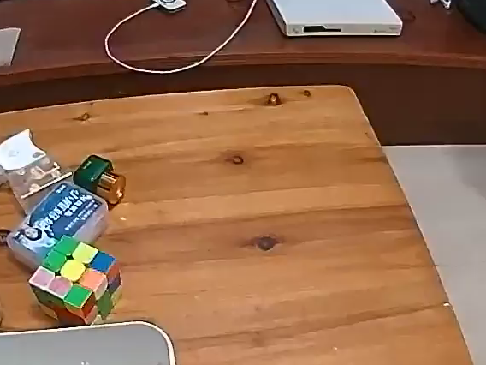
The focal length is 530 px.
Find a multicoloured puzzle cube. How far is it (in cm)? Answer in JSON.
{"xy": [74, 282], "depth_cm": 40.8}
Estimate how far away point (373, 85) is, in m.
1.267
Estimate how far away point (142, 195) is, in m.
0.530
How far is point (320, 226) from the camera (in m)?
0.508
